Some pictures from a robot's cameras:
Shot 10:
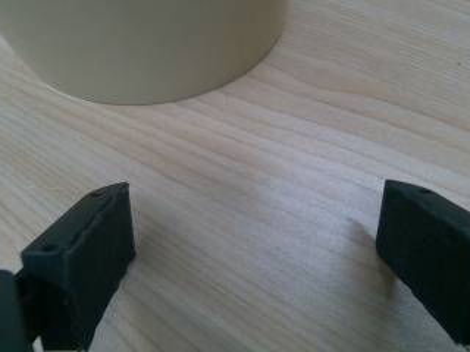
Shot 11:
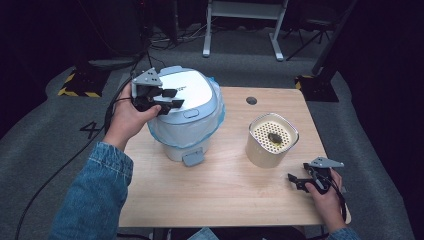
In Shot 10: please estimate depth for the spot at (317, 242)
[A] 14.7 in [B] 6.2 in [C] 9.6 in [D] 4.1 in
D

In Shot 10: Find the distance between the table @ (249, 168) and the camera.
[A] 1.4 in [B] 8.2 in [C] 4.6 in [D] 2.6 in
C

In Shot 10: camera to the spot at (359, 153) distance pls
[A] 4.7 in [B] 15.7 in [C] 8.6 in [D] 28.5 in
A

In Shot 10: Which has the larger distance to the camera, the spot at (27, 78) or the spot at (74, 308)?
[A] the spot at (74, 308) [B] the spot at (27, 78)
B

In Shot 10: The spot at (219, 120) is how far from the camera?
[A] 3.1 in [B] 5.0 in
B

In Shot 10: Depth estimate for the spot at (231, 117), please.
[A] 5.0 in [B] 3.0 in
A

